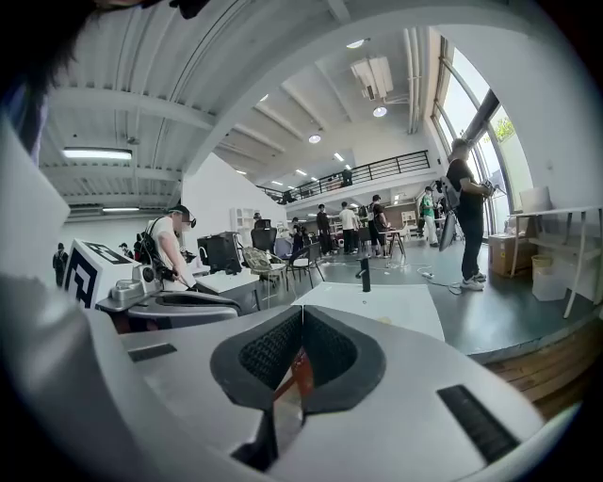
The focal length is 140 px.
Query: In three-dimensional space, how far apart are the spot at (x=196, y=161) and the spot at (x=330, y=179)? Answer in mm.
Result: About 5534 mm, straight-line.
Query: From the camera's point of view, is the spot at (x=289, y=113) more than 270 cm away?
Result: yes
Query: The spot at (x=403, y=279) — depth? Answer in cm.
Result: Estimated at 178.7 cm.
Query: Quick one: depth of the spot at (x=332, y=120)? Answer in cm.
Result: About 484.6 cm.
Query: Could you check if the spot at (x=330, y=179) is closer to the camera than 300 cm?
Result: no
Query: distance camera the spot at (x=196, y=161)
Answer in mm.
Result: It's roughly 2003 mm from the lens.
